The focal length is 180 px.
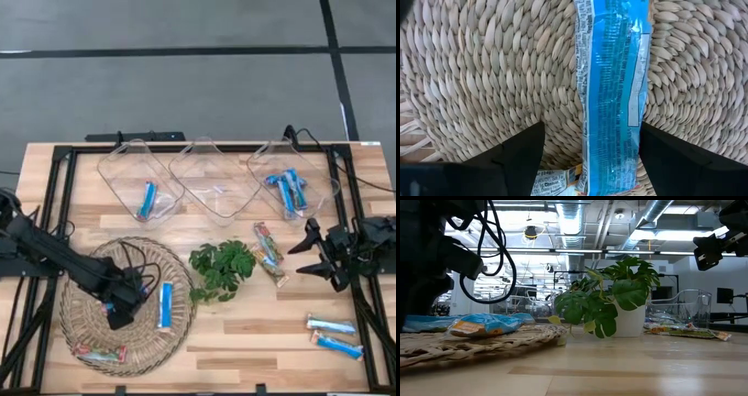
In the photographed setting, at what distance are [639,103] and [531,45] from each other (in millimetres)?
60

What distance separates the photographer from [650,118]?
4.13 inches

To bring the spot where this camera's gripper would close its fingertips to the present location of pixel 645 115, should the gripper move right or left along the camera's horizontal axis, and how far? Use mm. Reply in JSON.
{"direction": "right", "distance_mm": 31}

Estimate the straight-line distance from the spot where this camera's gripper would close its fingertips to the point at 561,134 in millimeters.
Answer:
19

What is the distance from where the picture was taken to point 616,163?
0.094 meters

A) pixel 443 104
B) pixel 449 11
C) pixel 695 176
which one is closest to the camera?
pixel 695 176

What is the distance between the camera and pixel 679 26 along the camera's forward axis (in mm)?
84

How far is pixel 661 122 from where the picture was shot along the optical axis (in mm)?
106

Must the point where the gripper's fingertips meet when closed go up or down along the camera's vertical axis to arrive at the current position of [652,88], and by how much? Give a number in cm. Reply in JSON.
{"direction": "up", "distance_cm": 2.5}

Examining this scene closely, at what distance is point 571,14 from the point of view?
0.084m

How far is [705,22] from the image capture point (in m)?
0.084

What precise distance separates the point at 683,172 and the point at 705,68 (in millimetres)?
58

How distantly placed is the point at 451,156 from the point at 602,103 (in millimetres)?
106

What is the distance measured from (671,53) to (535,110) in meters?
0.079

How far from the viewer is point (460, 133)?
0.357 ft

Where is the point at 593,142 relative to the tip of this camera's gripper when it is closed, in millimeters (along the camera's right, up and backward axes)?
(-1, -2, 21)

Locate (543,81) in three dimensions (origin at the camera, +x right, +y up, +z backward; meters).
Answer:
(-0.017, 0.010, -0.095)

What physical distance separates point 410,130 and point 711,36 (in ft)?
0.580

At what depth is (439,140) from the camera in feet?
0.362

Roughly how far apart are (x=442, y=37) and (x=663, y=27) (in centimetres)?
10.9

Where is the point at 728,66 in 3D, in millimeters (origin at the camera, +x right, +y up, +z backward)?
(82, 18, -94)

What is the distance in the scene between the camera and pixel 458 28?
0.275ft

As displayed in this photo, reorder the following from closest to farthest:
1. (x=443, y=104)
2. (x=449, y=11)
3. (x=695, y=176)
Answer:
(x=695, y=176) → (x=449, y=11) → (x=443, y=104)

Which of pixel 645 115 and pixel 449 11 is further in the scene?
pixel 645 115

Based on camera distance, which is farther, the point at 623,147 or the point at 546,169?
the point at 546,169

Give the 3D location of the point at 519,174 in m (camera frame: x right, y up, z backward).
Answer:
(-0.022, -0.030, -0.070)

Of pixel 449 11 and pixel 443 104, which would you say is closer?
pixel 449 11
